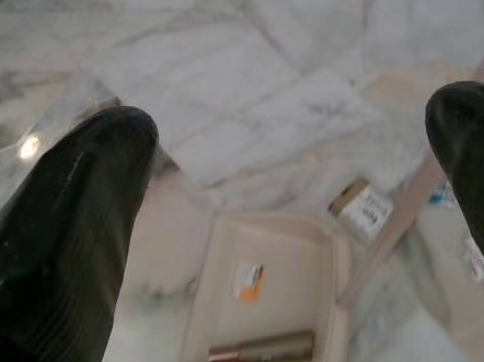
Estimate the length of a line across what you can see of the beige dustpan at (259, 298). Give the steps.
Physical size ≈ 24.3 cm
Edges: (197, 293), (339, 306)
Size in pixels = √((339 − 197)² + (306 − 293)²) = 143 px
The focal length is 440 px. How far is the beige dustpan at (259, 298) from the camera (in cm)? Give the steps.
Depth = focal length × physical size ÷ size in pixels = 440 × 24.3 ÷ 143 = 74.8 cm
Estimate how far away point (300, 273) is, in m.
0.788
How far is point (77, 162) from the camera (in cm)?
7.2
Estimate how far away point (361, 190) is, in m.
0.849
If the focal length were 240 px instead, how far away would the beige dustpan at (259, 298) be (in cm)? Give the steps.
Depth = focal length × physical size ÷ size in pixels = 240 × 24.3 ÷ 143 = 40.8 cm
